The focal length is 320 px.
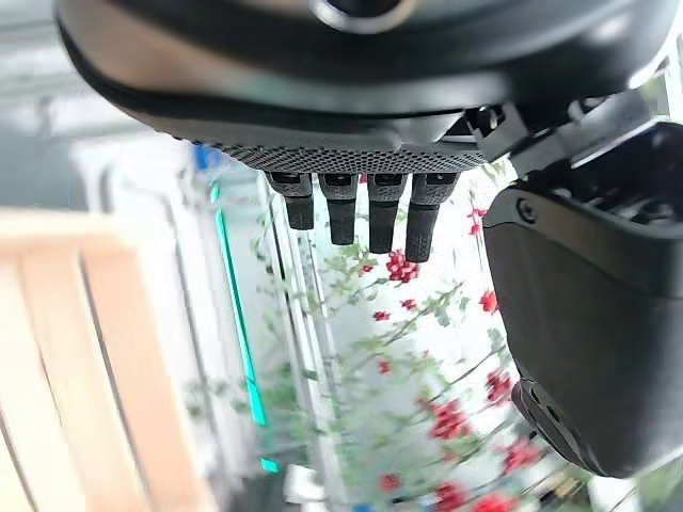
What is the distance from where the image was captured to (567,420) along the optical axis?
0.286 feet

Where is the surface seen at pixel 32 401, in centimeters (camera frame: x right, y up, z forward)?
(-32.0, -13.3, 31.4)

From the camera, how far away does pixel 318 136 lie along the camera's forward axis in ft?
0.204

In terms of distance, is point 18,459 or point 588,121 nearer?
point 588,121

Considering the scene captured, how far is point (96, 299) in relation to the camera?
37.4 cm

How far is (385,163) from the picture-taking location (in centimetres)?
8.1

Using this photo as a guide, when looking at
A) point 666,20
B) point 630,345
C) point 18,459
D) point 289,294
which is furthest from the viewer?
point 289,294

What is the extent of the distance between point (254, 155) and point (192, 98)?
2.7cm

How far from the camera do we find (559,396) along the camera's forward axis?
86mm

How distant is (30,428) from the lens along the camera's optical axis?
0.306 metres

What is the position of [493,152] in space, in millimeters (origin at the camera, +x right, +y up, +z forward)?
(29, 24, 69)

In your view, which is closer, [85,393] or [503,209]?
[503,209]

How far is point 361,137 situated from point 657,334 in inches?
2.70

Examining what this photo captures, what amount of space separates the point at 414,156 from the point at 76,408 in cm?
45.8

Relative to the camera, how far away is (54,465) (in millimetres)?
322

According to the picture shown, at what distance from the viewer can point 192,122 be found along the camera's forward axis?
0.059 metres

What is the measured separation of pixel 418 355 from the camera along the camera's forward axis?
759 millimetres

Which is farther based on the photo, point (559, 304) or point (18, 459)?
point (18, 459)

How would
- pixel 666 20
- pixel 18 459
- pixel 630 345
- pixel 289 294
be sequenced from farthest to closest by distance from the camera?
pixel 289 294
pixel 18 459
pixel 630 345
pixel 666 20

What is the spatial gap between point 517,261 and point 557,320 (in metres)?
0.016

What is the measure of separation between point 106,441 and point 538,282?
482 mm

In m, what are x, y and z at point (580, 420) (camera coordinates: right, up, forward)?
(0.057, -0.040, 0.083)

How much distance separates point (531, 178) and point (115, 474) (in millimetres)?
508
